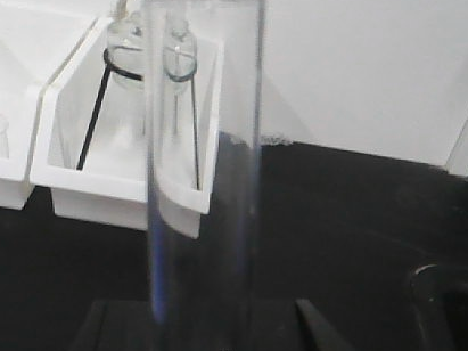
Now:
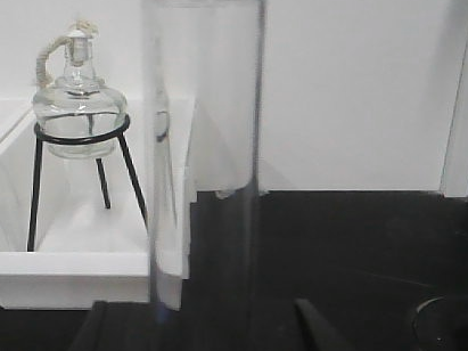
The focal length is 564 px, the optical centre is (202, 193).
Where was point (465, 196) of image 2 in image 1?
[466, 176]
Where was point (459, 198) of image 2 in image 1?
[461, 177]
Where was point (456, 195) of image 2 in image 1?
[458, 173]
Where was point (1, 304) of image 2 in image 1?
[55, 212]
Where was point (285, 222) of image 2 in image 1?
[306, 175]
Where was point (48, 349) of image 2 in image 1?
[98, 259]
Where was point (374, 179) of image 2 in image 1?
[389, 146]
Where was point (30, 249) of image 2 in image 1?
[80, 165]
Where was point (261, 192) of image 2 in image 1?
[285, 141]
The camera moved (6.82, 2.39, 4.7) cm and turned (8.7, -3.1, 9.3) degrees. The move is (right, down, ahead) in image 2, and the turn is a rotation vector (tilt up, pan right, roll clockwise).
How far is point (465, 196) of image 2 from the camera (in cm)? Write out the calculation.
Match in image 1: (466, 176)
Lens distortion: small
With the camera's turn undone = (466, 176) rotated by (-8.7, 3.1, -9.3) degrees = (505, 216)
Shift in x = 505 - 465 = 40 px
Pixels from centre = 505 - 202 = 303 px
Depth = (focal length * move right - pixels from centre * move ahead) / shift = (564 * 6.82 - 303 * 4.7) / 40 = (3846.48 - 1424.1) / 40 = 2422.38 / 40 = 60.6 cm
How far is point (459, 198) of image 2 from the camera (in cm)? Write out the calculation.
Match in image 1: (461, 177)
Lens distortion: small
With the camera's turn undone = (461, 177) rotated by (-8.7, 3.1, -9.3) degrees = (500, 218)
Shift in x = 500 - 459 = 41 px
Pixels from centre = 500 - 202 = 298 px
Depth = (focal length * move right - pixels from centre * move ahead) / shift = (564 * 6.82 - 298 * 4.7) / 41 = (3846.48 - 1400.6) / 41 = 2445.88 / 41 = 59.7 cm
